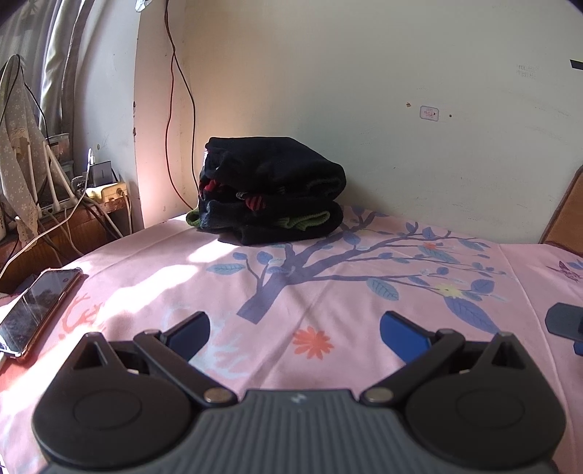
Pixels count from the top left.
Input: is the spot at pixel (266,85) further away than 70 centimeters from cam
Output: no
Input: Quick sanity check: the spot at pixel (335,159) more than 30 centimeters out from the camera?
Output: yes
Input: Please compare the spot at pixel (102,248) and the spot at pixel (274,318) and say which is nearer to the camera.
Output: Comparing how far the spot at pixel (102,248) and the spot at pixel (274,318) are from the camera, the nearer is the spot at pixel (274,318).
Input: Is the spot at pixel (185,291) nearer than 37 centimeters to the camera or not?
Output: yes
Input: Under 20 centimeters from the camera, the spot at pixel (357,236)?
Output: no
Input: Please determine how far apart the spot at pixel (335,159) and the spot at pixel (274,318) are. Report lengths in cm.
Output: Measured in 3D, the distance from the spot at pixel (335,159) to the spot at pixel (274,318) is 36.8 centimeters.
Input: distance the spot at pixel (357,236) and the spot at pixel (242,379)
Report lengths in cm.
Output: The distance separating the spot at pixel (357,236) and the spot at pixel (242,379) is roughly 29.7 centimeters.
